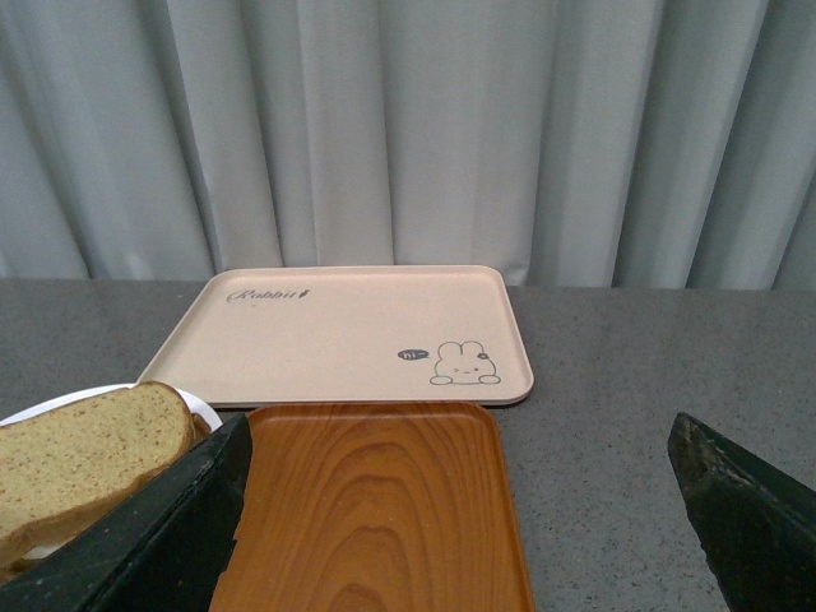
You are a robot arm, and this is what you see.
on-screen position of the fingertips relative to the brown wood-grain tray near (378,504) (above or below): Above
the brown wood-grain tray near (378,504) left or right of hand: Left
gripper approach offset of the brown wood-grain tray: 6.8 inches
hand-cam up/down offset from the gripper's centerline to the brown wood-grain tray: Down 9.3 inches
